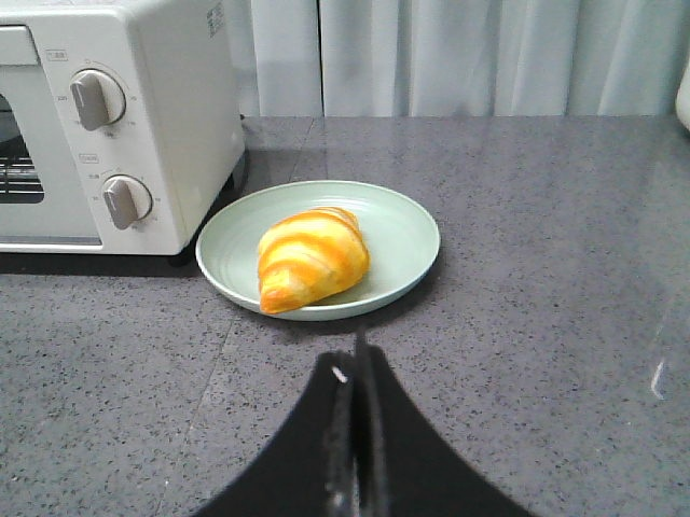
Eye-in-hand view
Input: I need the 3D location of the bread in the camera's coordinate frame (x right, y up, z backward). What is it in centimetres?
Output: (-1.9, -0.8, -35.7)
